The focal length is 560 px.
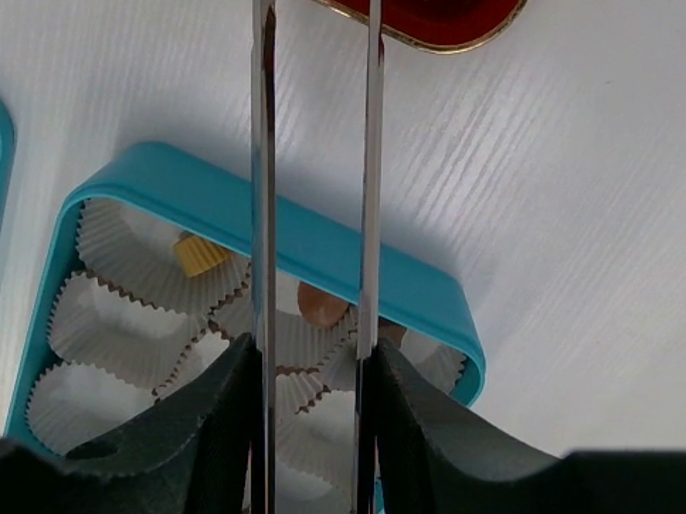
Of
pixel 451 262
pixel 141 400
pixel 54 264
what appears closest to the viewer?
pixel 54 264

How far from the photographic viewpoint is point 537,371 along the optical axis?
300 millimetres

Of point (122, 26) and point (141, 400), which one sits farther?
point (141, 400)

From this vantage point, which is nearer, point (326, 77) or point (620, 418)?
point (326, 77)

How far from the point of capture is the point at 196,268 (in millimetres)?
253

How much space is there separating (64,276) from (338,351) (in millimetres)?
129

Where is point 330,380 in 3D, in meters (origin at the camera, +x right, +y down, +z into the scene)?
(-0.006, 0.061, 0.271)

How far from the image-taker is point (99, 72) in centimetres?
23.2

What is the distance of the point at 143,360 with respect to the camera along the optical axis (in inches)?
10.95

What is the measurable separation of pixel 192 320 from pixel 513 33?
0.189 m

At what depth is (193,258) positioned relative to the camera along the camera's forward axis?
0.253 metres

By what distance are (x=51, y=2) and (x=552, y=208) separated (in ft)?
0.754

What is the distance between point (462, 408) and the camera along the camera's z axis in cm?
9.5

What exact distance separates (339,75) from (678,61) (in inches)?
5.34

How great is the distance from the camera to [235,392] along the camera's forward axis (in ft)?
0.333

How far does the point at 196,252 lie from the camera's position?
252 millimetres

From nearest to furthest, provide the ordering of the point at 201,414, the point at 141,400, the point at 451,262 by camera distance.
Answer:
the point at 201,414, the point at 451,262, the point at 141,400

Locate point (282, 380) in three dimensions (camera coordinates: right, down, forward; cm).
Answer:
(-3.0, 6.1, 27.0)

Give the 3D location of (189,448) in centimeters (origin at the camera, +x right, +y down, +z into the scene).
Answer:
(-2.0, 2.5, 7.1)

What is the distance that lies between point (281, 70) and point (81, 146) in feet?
0.321

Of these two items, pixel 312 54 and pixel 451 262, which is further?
pixel 451 262

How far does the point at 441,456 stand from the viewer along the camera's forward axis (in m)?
0.068

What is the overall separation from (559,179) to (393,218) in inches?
2.97
